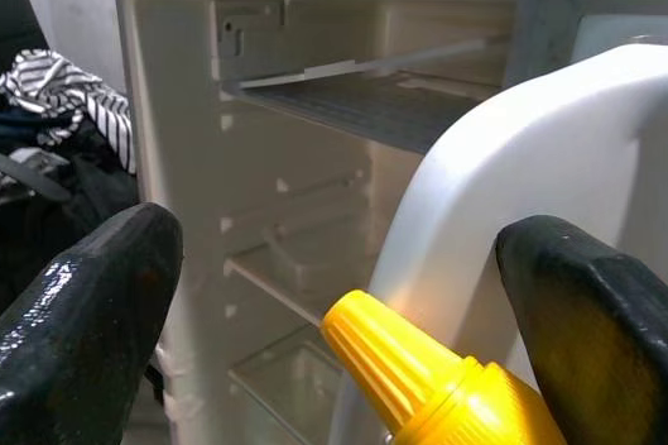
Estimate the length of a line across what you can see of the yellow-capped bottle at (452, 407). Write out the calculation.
Actual span ~ 2.3 cm
Endpoints: (388, 442), (513, 376)
Apparent span = sqrt((513 - 388)**2 + (442 - 376)**2) = 141 px
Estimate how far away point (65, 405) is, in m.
0.060
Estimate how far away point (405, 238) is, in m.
0.100
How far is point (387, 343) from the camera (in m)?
0.087
